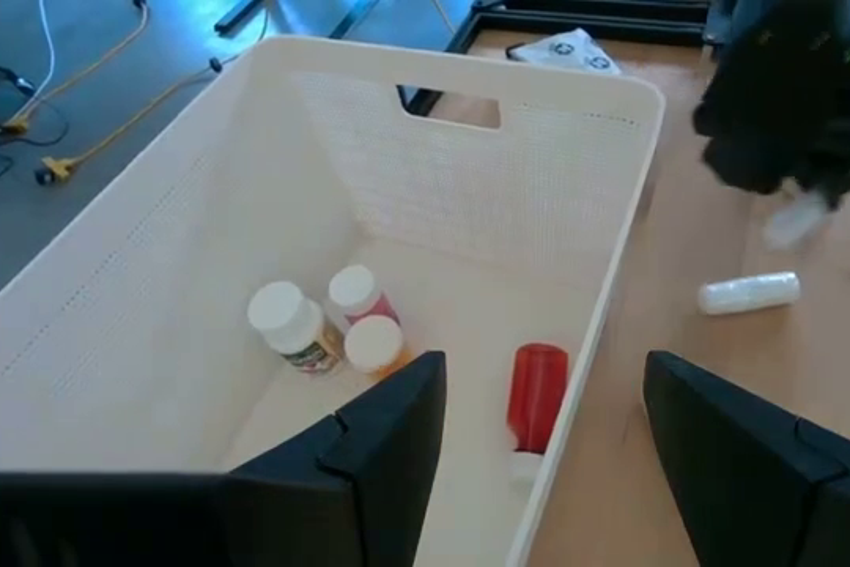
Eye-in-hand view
The span of the white cap at pixel (285, 315) from edge to edge is 0.058 meters.
